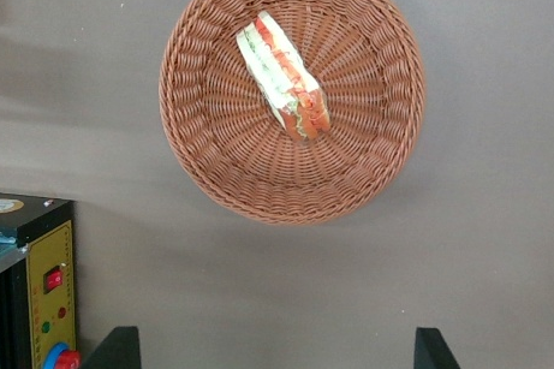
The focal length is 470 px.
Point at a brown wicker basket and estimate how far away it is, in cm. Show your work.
Pixel: (351, 35)
Endpoints: (160, 90), (423, 90)
Apparent span = 423 - 160 = 263 px
True span: about 29.1 cm
Depth = focal length * true span / apparent span = 470 * 29.1 / 263 = 52.0 cm
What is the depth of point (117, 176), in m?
0.596
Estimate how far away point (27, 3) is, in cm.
54.9
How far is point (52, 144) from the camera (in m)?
0.588
